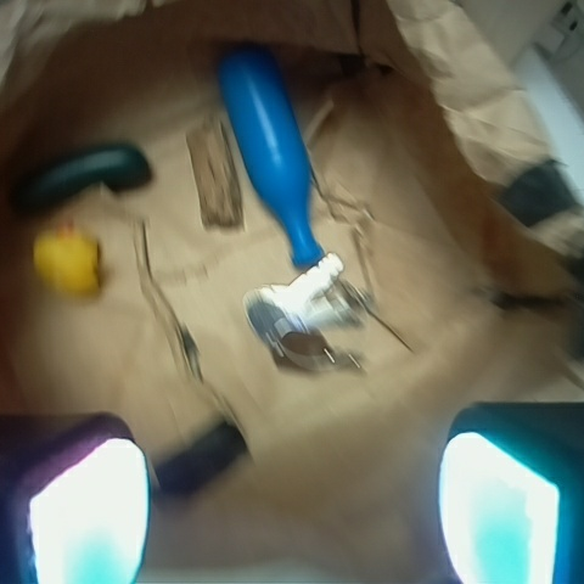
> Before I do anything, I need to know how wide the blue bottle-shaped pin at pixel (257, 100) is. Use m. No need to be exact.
0.03 meters
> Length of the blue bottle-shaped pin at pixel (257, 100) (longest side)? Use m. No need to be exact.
0.12 meters
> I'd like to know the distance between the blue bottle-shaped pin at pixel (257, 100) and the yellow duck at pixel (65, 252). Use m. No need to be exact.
0.12 meters
